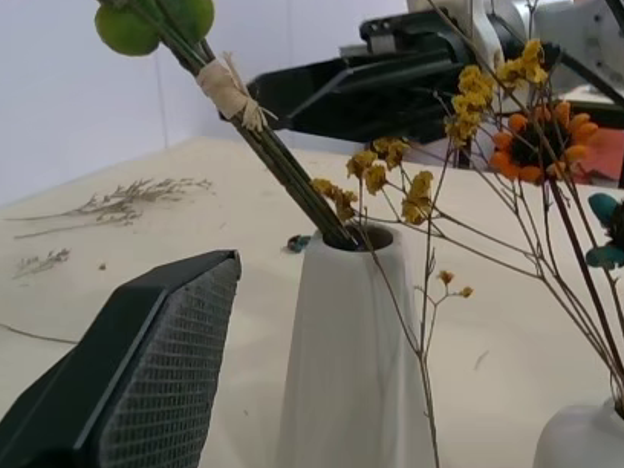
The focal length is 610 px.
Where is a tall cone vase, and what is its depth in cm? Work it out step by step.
Location: (352, 389)
Edge pixels: (285, 386), (421, 386)
Span in pixels = 421 − 285 = 136 px
Actual span ≈ 6.0 cm
Distance from the camera = focal length × actual span / span in pixels = 610 × 6.0 / 136 = 26.9 cm
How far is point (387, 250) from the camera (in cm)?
23.6
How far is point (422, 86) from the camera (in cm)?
26.4
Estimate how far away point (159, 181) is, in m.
0.762
